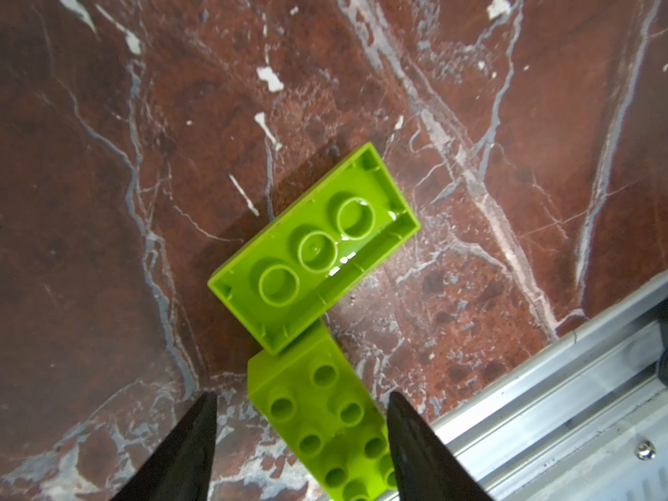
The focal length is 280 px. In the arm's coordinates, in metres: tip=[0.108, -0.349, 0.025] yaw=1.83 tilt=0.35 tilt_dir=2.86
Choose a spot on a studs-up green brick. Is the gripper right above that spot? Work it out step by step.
Studs-up green brick: pixel (320, 416)
Where the gripper would land: (297, 412)
Error right in the image ≈ 0.006 m
Error up in the image ≈ 0.000 m
Image right, in the arm's axes = (cos(yaw), sin(yaw)) = (cos(1.83), sin(1.83)) = (-0.256, 0.967)
Image up, in the arm's axes = (-sin(yaw), cos(yaw)) = (-0.967, -0.256)
Move = error right · image right + error up · image up = 0.006 · (-0.256, 0.967) + 0.000 · (-0.967, -0.256) = (-0.002, 0.006) m
Target = tip + move = (0.108, -0.349) + (-0.002, 0.006) = (0.106, -0.343) m
Length of the move = √((-0.002)² + 0.006²) = 0.006 m
Lined up (within 0.02 m)? 0.006 < 0.02, so yes
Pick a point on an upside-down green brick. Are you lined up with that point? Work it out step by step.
Upside-down green brick: pixel (315, 247)
Where the gripper would land: (297, 412)
Error right in the image ≈ 0.007 m
Error up in the image ≈ 0.051 m
Image right, in the arm's axes = (cos(yaw), sin(yaw)) = (cos(1.83), sin(1.83)) = (-0.256, 0.967)
Image up, in the arm's axes = (-sin(yaw), cos(yaw)) = (-0.967, -0.256)
Move = error right · image right + error up · image up = 0.007 · (-0.256, 0.967) + 0.051 · (-0.967, -0.256) = (-0.051, -0.006) m
Target = tip + move = (0.108, -0.349) + (-0.051, -0.006) = (0.057, -0.355) m
Length of the move = √((-0.051)² + (-0.006)²) = 0.051 m
Lined up (within 0.02 m)? 0.051 ≥ 0.02, so no
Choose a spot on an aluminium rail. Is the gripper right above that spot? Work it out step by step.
Aluminium rail: pixel (551, 390)
Where the gripper would land: (297, 412)
Error right in the image ≈ 0.127 m
Error up in the image ≈ -0.020 m, ignoring height (the point only appears above the landing spot because of the viewpoint)
Image right, in the arm's axes = (cos(yaw), sin(yaw)) = (cos(1.83), sin(1.83)) = (-0.256, 0.967)
Image up, in the arm's axes = (-sin(yaw), cos(yaw)) = (-0.967, -0.256)
Move = error right · image right + error up · image up = 0.127 · (-0.256, 0.967) + (-0.020) · (-0.967, -0.256) = (-0.013, 0.128) m
Target = tip + move = (0.108, -0.349) + (-0.013, 0.128) = (0.095, -0.221) m
Length of the move = √((-0.013)² + 0.128²) = 0.129 m
Lined up (within 0.02 m)? 0.129 ≥ 0.02, so no
